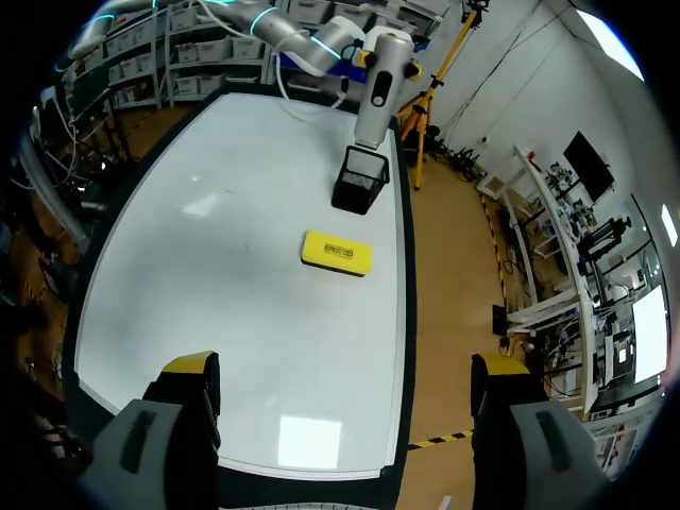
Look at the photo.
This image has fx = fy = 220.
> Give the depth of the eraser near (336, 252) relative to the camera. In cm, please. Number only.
34.6
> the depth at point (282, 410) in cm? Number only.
24.5
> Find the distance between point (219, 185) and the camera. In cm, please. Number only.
36.6
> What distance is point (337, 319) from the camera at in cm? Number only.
32.7
